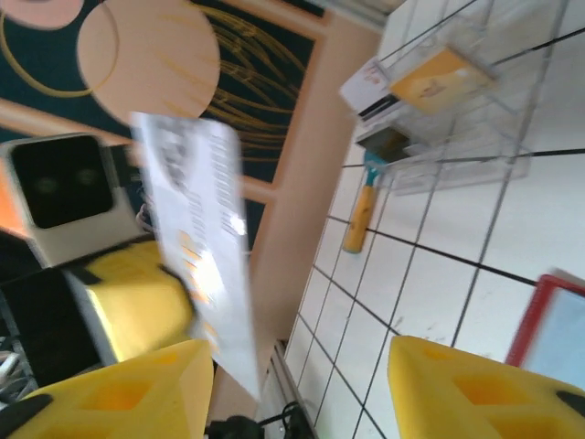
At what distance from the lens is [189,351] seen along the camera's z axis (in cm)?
8.1

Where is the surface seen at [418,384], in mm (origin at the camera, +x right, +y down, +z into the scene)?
(25, 32, 72)

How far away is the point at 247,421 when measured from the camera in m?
0.49

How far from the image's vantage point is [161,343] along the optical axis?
13.0 centimetres

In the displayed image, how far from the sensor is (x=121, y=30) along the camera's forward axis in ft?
2.15

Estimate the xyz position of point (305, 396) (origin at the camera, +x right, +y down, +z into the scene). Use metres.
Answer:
(0.022, 0.280, 0.582)

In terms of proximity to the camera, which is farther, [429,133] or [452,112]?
[429,133]

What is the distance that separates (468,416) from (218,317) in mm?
78

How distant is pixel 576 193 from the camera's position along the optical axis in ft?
0.82

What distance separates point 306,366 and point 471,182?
41.1cm

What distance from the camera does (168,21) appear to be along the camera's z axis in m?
0.67

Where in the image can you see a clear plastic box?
(448, 101)

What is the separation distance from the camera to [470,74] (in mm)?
292

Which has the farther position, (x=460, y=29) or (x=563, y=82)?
(x=460, y=29)

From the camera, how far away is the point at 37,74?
25.03 inches

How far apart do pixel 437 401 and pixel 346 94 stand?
1.431 feet

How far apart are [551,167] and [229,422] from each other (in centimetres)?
46.4

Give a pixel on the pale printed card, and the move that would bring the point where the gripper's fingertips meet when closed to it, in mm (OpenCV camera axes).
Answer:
[196, 238], offset (-30, -30, 15)

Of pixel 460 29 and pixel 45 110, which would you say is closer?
pixel 460 29
